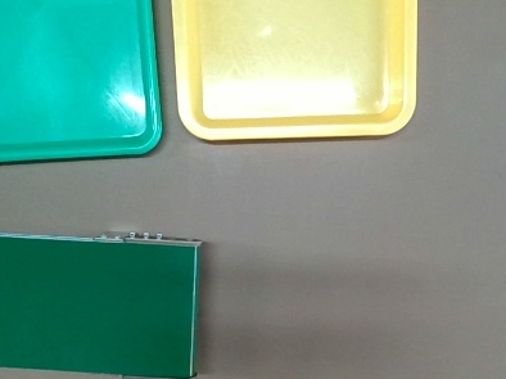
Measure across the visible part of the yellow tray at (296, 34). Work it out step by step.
True size ≈ 26.4 cm
Edges: (175, 41), (415, 41)
Size in pixels = 415 - 175 = 240 px
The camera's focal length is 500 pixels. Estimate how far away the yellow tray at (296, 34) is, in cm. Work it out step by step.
Distance from the camera = focal length · true size / size in pixels = 500 · 26.4 / 240 = 55.0 cm
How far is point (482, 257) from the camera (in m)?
0.606
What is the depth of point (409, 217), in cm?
59.7
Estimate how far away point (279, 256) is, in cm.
60.3
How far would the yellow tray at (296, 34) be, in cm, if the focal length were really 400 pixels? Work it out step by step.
Distance from the camera = focal length · true size / size in pixels = 400 · 26.4 / 240 = 44.0 cm
